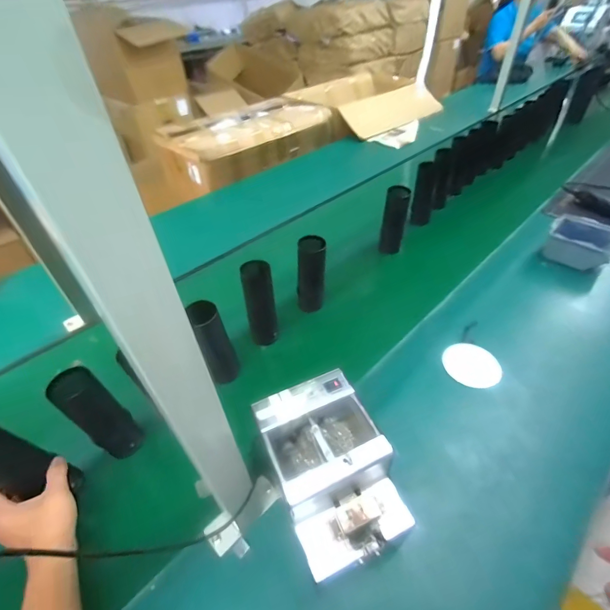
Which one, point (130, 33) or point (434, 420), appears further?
point (130, 33)

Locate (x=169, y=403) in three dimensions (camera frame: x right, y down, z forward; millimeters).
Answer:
(-90, 65, 229)

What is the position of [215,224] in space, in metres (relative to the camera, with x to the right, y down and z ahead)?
(-0.296, -0.265, 1.149)

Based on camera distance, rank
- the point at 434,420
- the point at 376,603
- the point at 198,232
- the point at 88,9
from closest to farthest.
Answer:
the point at 376,603, the point at 434,420, the point at 198,232, the point at 88,9

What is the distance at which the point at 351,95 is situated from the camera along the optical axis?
2.144 m

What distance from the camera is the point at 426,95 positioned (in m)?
1.674

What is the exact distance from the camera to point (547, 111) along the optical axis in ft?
5.156

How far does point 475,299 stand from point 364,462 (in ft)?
1.799

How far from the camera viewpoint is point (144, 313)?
0.187 meters

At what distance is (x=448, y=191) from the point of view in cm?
110.3

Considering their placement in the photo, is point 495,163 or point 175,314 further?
point 495,163

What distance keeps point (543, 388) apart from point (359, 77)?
215.1 cm

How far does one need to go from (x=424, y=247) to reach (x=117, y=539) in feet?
3.212

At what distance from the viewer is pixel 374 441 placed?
0.383 meters

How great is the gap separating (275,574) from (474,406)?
380mm

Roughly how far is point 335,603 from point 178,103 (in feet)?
9.363

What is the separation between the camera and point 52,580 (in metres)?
0.349

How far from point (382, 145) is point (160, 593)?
1.555 meters

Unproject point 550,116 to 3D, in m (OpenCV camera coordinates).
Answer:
(1.139, -0.876, 1.613)

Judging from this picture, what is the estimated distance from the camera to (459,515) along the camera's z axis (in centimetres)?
46.7

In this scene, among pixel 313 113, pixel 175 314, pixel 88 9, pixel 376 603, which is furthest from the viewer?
pixel 88 9

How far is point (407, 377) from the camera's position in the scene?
0.597 meters

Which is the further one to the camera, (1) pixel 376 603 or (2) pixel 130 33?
(2) pixel 130 33
